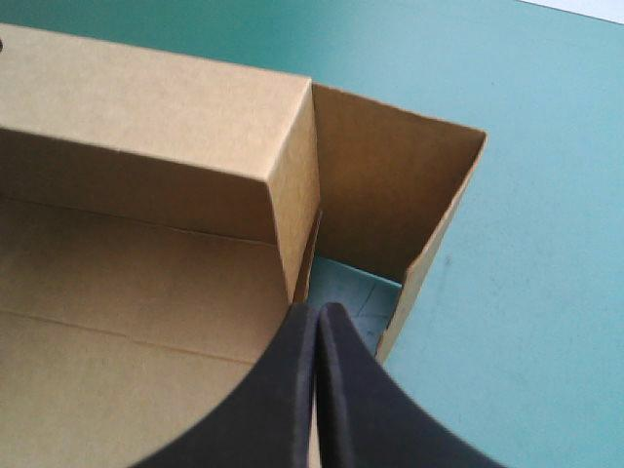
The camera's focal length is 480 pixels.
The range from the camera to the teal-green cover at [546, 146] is 477mm.
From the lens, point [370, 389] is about 81mm away.
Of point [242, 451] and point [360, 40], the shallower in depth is point [242, 451].
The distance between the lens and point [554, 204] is 449mm.
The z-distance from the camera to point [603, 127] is 489mm.
